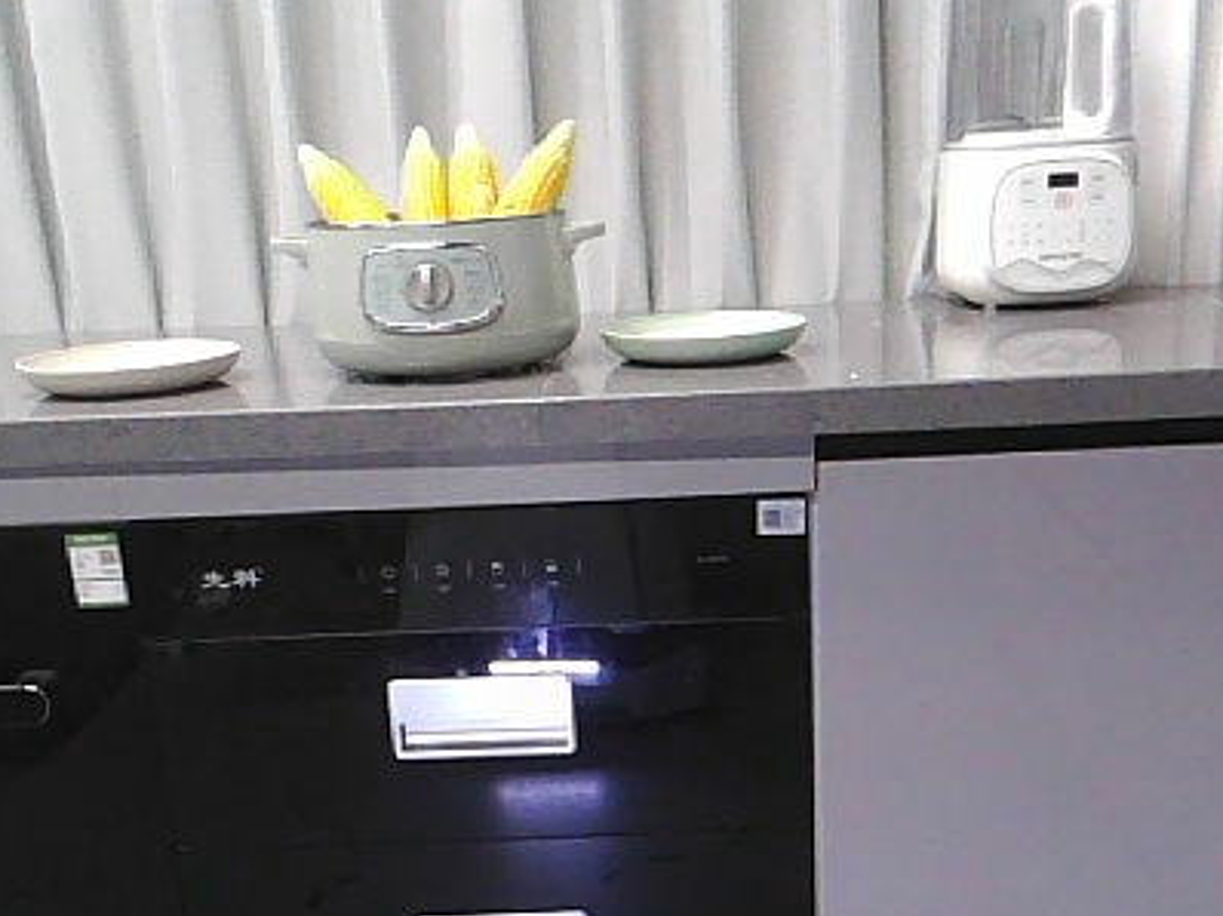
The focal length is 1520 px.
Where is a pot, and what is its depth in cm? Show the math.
Location: (450, 293)
Endpoints: (307, 301), (575, 290)
Apparent size = sqrt((575 - 307)^2 + (301 - 290)^2) = 268 px
Real size ≈ 23.8 cm
Distance = focal length * real size / apparent size = 1520 * 23.8 / 268 = 135.0 cm
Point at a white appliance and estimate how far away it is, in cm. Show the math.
Location: (1037, 164)
Endpoints: (944, 150), (1135, 150)
Apparent size = 1135 - 944 = 191 px
Real size ≈ 19.5 cm
Distance = focal length * real size / apparent size = 1520 * 19.5 / 191 = 155.2 cm
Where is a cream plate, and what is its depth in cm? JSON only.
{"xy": [102, 370], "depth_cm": 132.4}
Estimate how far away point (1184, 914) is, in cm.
140.9
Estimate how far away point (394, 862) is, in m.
1.407
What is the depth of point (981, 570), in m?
1.295
